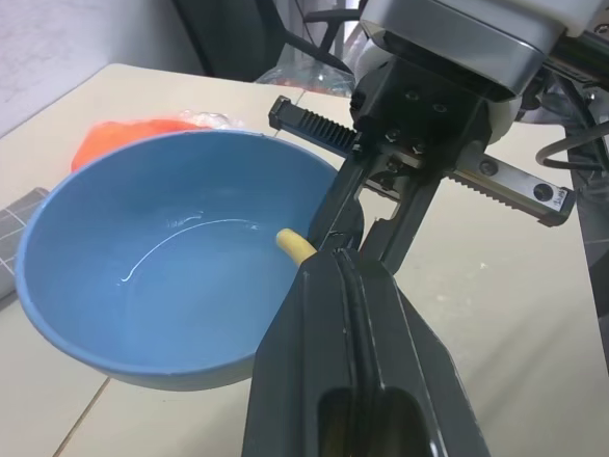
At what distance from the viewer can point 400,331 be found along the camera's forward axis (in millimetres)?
64

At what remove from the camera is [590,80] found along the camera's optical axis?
0.10 meters

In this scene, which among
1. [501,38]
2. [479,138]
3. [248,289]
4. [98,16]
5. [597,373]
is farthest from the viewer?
[98,16]

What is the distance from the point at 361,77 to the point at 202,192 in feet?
0.35

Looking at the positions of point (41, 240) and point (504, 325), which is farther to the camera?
point (504, 325)

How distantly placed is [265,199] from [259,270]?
0.127ft

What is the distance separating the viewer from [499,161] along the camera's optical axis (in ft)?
0.47

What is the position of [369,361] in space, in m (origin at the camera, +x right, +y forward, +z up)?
(0.009, 0.059, -0.019)

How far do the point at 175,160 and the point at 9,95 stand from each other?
23.82 inches

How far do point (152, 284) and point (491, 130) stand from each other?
16.3 centimetres

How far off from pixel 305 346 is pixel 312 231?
0.09m

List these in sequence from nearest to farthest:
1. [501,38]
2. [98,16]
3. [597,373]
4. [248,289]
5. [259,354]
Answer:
1. [259,354]
2. [501,38]
3. [248,289]
4. [597,373]
5. [98,16]

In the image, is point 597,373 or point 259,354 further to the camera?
point 597,373

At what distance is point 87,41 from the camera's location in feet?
2.44

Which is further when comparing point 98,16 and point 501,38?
point 98,16

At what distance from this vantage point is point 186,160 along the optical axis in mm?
208

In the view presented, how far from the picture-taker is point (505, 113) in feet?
0.45

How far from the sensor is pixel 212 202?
0.22 metres

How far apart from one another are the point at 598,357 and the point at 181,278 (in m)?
0.37

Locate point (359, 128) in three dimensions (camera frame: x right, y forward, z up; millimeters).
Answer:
(19, 147, 36)

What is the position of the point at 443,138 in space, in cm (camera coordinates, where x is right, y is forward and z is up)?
(4.6, 13.7, 3.0)

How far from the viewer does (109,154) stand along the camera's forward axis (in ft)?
0.62

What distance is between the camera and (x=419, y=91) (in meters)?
0.13
